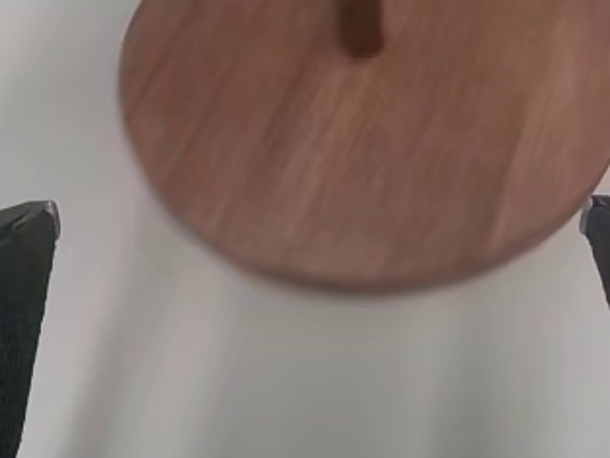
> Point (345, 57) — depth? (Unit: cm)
~21.0cm.
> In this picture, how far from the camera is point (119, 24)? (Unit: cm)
~23.8cm.
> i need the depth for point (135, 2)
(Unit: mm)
~241mm.
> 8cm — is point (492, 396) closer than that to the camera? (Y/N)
N.
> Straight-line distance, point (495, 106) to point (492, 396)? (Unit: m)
~0.072m.
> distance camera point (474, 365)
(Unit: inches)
~7.0in.
